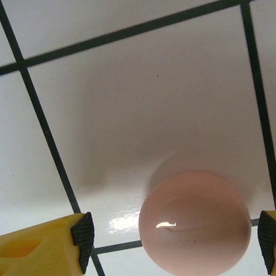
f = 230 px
hand lateral shift for the round pink case @ (x=194, y=221): Right: 0.9 cm.
depth of the round pink case @ (x=194, y=221): 9.9 cm.
